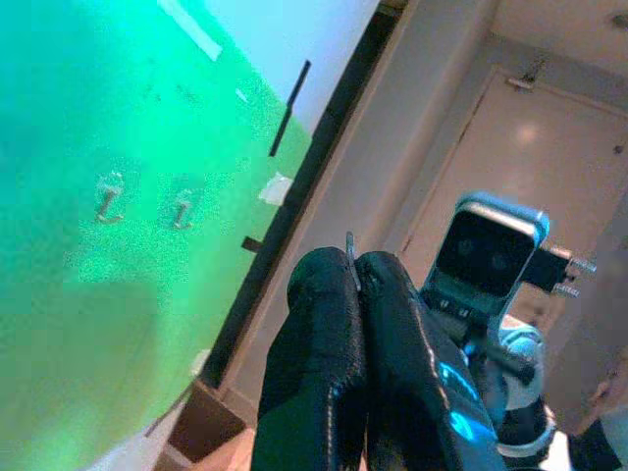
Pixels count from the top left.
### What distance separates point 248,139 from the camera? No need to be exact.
Approximately 46 centimetres.

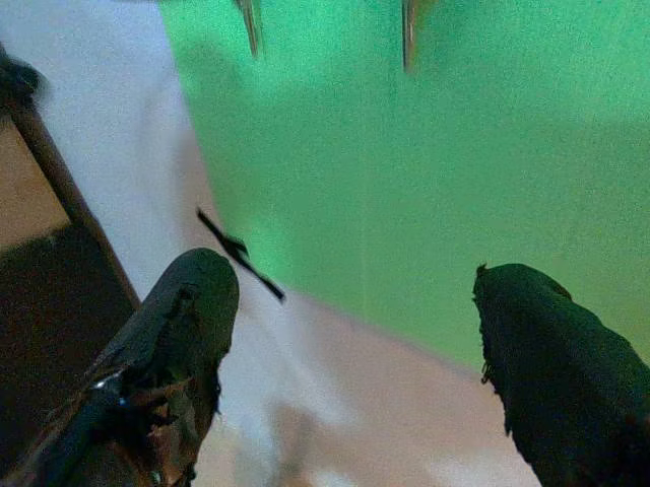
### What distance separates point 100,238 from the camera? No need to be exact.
Approximately 63 centimetres.

